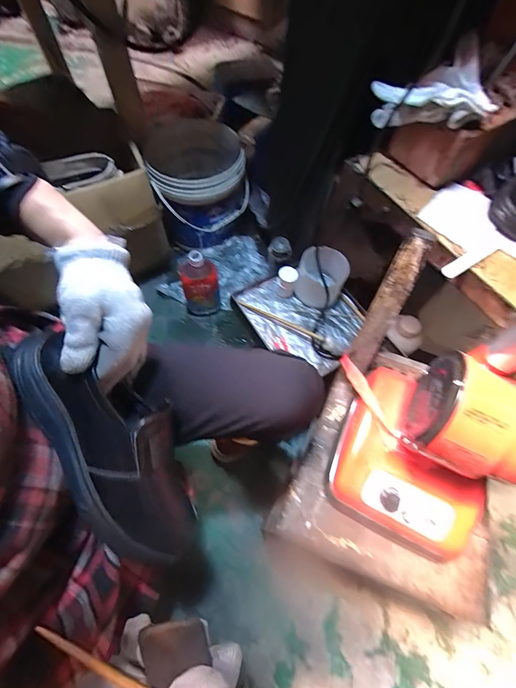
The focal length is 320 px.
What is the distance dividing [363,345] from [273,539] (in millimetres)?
489

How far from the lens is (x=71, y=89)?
38.84 inches

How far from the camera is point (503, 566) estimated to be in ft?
2.35

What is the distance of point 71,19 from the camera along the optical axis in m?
1.61

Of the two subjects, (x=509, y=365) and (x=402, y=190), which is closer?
(x=509, y=365)

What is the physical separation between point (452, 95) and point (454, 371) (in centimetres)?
33.7

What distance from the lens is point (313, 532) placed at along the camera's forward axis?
45.1 cm

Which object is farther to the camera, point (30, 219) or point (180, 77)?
point (180, 77)

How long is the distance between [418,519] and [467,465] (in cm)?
11.8

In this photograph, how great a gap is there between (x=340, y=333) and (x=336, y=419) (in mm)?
180

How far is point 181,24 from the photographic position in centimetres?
153.4

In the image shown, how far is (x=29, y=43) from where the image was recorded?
159.6 centimetres

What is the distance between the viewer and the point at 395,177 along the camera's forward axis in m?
0.52

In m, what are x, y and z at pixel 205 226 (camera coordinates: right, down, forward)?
(-0.147, -0.330, 0.894)

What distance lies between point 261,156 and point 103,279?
3.535 feet

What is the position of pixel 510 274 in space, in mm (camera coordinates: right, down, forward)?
(343, -94, 436)

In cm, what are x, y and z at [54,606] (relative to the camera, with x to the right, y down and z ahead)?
(-23.0, 29.6, 36.7)

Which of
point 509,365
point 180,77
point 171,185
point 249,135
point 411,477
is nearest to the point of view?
point 509,365

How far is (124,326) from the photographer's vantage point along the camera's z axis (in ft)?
0.95

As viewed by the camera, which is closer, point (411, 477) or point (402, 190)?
point (411, 477)

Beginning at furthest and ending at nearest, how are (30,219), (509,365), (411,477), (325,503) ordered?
(325,503) > (411,477) > (509,365) > (30,219)

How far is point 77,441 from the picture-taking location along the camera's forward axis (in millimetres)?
299

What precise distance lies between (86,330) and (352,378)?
0.37 meters
